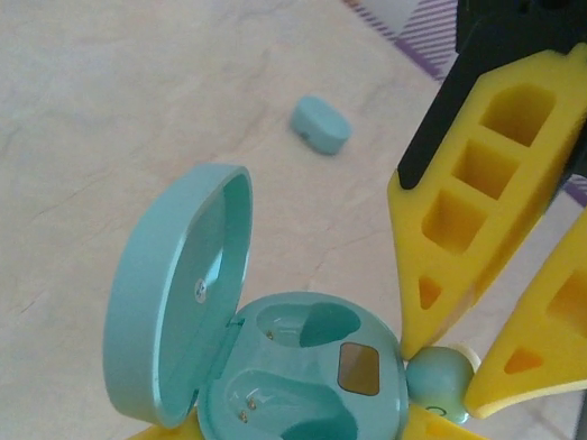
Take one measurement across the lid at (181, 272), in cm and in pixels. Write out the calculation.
Physical span ≈ 4.8 cm
Endpoints: (136, 418), (215, 164)
Span in pixels = sqrt((215 - 136)^2 + (418 - 164)^2) = 266 px
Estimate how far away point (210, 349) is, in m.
0.09
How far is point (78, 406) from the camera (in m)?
0.22
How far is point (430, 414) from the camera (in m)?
0.08
